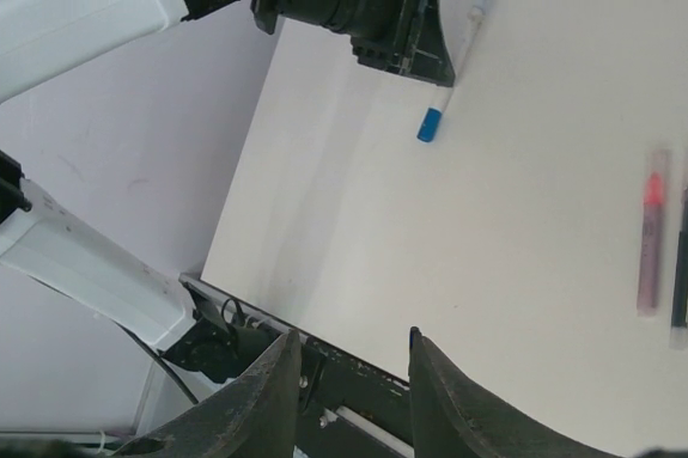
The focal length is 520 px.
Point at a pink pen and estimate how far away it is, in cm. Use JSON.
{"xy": [656, 183], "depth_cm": 37.4}
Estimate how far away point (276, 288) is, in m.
0.676
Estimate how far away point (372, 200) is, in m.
0.585
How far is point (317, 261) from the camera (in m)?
0.629
